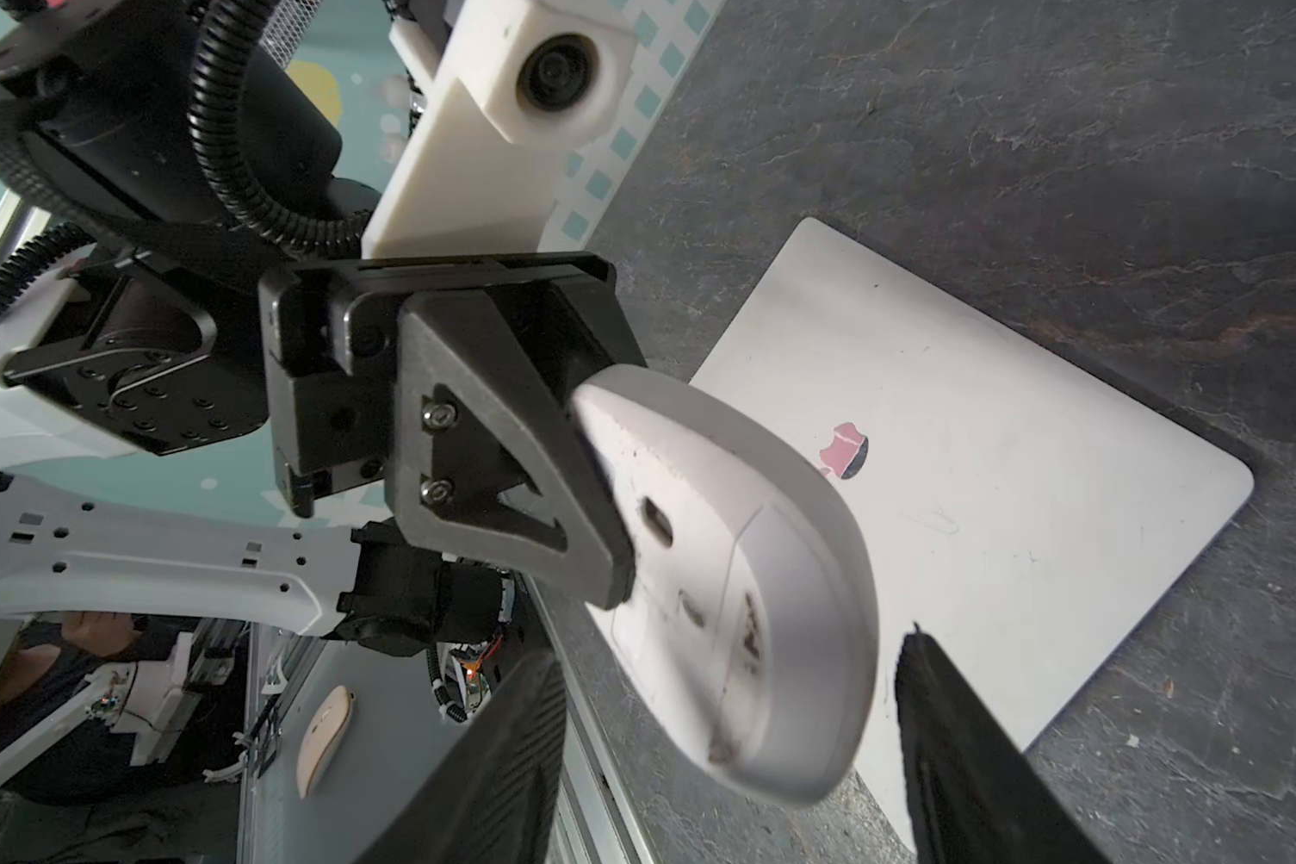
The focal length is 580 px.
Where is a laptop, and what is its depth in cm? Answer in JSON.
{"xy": [1032, 497], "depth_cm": 28.5}
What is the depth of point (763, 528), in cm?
9.6
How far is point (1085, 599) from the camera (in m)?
0.260
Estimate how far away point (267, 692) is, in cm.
85.7
